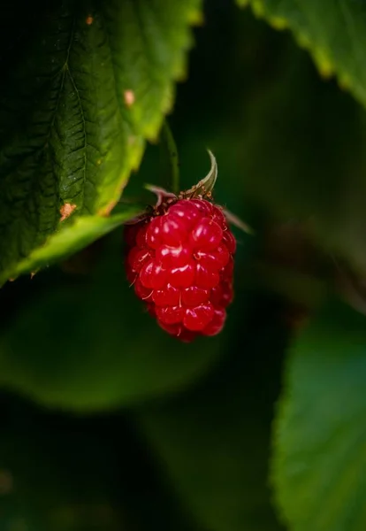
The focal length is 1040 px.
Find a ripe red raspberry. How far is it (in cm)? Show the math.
Pixel: (183, 265)
Endpoints: (174, 200), (194, 338)
Size in pixels = √((194 − 174)² + (338 − 200)²) = 139 px
Physical size ≈ 2.2 cm
Distance = focal length × physical size / size in pixels = 1040 × 2.2 / 139 = 16.5 cm
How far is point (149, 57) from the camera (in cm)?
15.3
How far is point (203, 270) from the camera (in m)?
0.16
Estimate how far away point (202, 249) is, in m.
0.16
